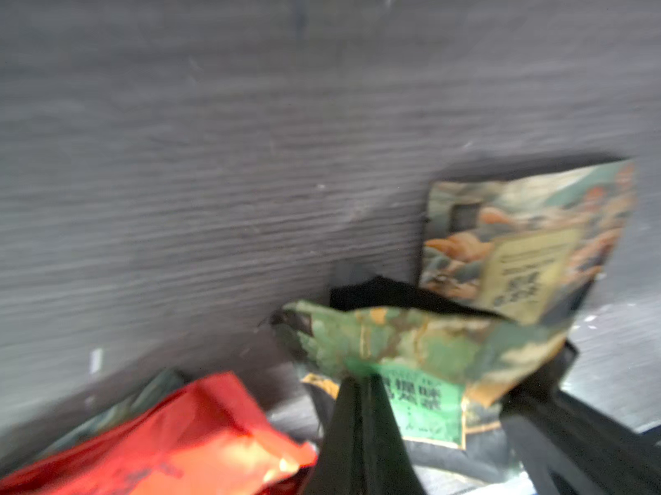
Prompt: Say the depth of pixel (x=558, y=26). A rough figure will do.
Response: 6 centimetres

Prompt: Range to pixel (x=616, y=143)? A rough figure will do.
Response: 8 centimetres

Prompt: Pixel (x=286, y=156) closer than 20 centimetres to the lens?
Response: Yep

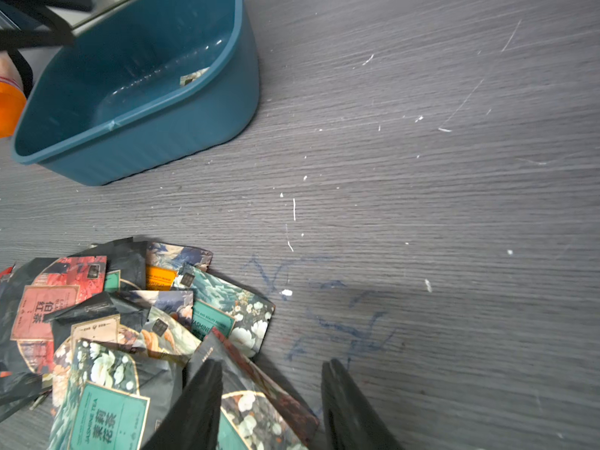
Prompt: Say the depth of pixel (x=375, y=143). A rough figure will do.
Response: 18 centimetres

Prompt: Range to pixel (x=491, y=257)? A rough figure will do.
Response: 14 centimetres

Prompt: Pixel (x=59, y=117) closer than 10 centimetres to the lens?
Response: Nope

